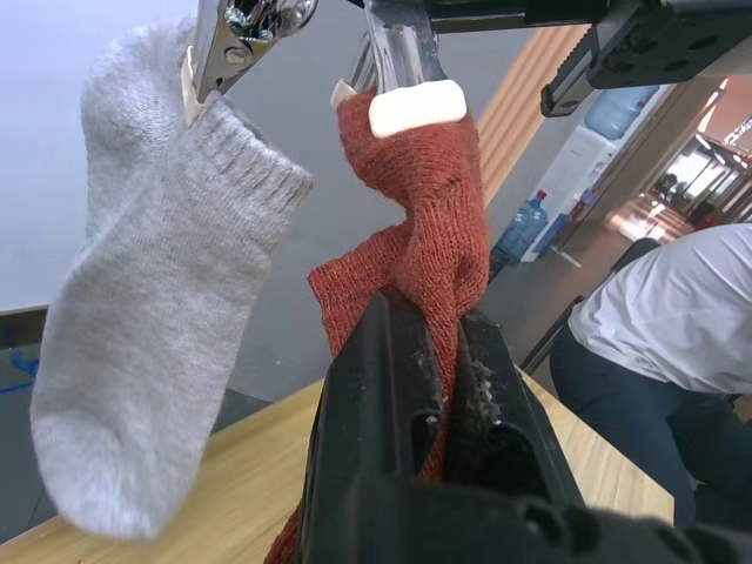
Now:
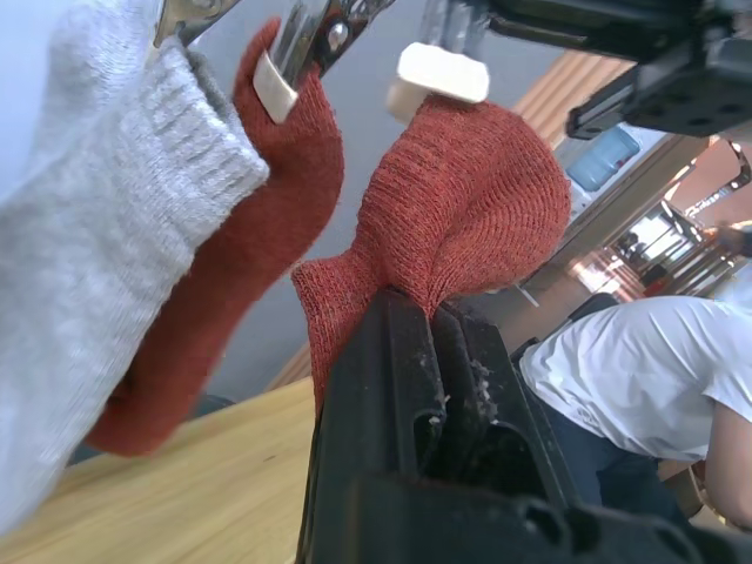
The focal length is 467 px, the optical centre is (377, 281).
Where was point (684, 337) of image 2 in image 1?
[735, 266]
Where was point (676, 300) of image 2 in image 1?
[721, 230]
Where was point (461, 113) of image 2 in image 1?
moved
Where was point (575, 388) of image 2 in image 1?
[629, 337]
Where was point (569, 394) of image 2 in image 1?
[624, 344]
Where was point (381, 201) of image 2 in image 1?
moved
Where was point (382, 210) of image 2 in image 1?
moved
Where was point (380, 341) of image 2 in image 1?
on the gripper
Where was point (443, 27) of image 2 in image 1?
moved
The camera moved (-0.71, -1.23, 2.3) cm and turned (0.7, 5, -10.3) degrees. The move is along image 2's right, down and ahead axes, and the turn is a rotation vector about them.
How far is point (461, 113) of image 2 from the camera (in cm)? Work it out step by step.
Match in image 1: it moved, so can't triangulate
Depth ≈ 10.3 cm
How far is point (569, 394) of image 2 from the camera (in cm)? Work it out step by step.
Match in image 1: (624, 344)
Lens distortion: small
With the camera's turn undone = (624, 344) rotated by (-0.7, -5, 10.3) degrees = (560, 385)
Disparity in x = 560 − 569 = -9 px, too small to triangulate
Depth ≈ 91.5 cm
